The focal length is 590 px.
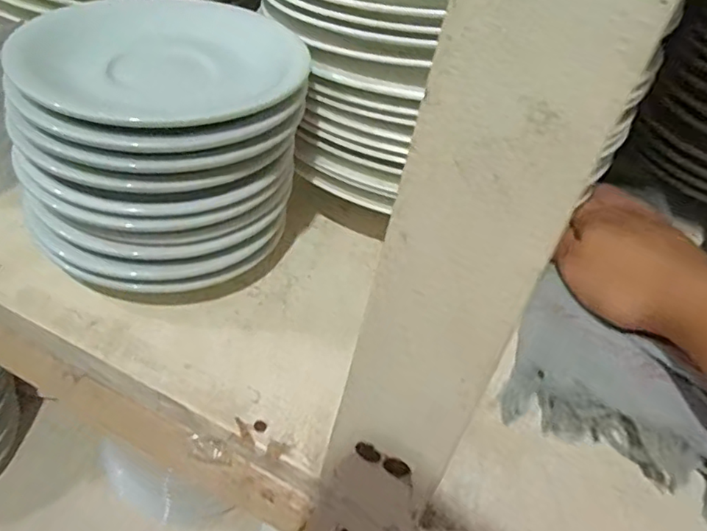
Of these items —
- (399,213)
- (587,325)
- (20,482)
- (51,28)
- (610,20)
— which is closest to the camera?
(610,20)

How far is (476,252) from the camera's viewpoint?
15.5 centimetres

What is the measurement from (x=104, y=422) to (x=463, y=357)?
0.196 m

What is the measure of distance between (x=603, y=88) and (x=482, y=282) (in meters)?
0.056

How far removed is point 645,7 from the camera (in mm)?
113

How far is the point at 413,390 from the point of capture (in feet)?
0.626

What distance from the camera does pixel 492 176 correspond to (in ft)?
0.465

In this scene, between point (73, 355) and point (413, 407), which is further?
point (73, 355)

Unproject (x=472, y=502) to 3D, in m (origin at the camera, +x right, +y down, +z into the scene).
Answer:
(0.043, 0.090, 0.245)

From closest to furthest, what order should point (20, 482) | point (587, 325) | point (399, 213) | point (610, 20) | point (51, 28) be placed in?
1. point (610, 20)
2. point (399, 213)
3. point (51, 28)
4. point (587, 325)
5. point (20, 482)

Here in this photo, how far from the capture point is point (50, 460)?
0.655m

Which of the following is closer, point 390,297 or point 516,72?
point 516,72

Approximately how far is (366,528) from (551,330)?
136 mm

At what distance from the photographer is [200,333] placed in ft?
0.919

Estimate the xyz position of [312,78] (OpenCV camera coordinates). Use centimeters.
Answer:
(-2.1, -9.2, 28.2)

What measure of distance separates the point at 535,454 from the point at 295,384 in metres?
0.105

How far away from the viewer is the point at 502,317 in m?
0.165

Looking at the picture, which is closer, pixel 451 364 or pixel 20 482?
pixel 451 364

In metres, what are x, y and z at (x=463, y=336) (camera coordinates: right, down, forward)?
(0.029, 0.019, 0.174)

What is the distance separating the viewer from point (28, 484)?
63.3 centimetres

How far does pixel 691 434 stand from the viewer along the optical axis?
27.7 centimetres

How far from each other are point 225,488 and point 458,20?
22.6 centimetres

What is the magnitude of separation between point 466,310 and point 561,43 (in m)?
0.074
